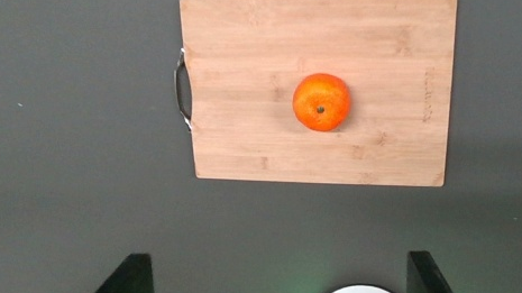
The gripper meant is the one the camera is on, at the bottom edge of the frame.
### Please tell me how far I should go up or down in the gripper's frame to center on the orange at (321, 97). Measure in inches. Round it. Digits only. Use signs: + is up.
2

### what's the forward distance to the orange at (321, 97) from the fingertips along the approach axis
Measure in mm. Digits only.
327

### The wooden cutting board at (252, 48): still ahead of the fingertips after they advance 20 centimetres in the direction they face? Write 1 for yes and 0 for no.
1

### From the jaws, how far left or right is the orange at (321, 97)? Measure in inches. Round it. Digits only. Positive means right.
1

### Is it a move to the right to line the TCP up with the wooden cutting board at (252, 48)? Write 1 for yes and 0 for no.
0

